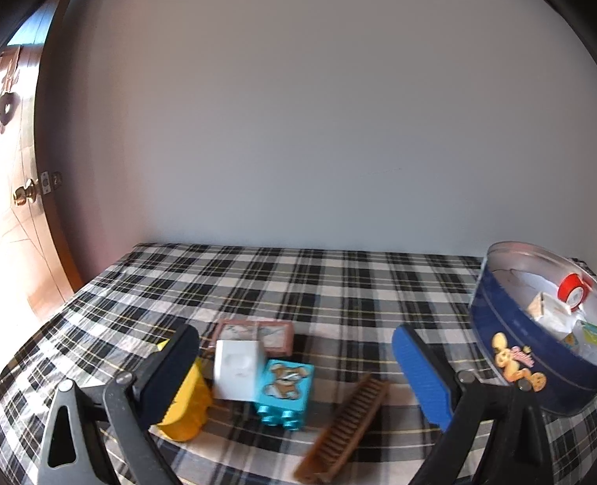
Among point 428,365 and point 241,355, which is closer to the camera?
point 428,365

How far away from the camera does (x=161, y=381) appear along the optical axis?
6.5cm

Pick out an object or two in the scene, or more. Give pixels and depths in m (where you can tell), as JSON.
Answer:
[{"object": "round blue tin", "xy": [532, 367]}, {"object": "brass knob", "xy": [25, 195]}, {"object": "white box", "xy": [237, 369], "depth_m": 0.152}, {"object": "brown comb", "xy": [344, 422], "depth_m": 0.124}, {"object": "teal toy brick", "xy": [286, 389], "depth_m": 0.135}, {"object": "red tape roll", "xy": [572, 291]}]

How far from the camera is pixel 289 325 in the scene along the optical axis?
0.21 m

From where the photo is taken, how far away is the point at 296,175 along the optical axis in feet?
1.19

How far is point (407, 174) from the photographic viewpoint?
0.33 m

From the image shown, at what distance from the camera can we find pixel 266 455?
111 millimetres

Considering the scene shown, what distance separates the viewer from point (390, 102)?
0.960 feet

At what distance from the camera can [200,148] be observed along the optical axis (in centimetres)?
36.7

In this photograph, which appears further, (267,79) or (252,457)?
(267,79)

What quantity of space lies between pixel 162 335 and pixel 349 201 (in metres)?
0.32

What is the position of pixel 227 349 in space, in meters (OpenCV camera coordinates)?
(-0.054, 0.080, 0.164)

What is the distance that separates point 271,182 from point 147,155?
0.27 m

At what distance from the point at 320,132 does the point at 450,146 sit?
20.6cm

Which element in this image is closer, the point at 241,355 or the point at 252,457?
the point at 252,457

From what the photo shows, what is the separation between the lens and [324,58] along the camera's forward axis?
0.28m

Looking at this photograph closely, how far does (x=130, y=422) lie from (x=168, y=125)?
45.5 cm

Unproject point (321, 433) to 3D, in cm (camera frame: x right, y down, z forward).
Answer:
(1.5, 12.1, 11.7)
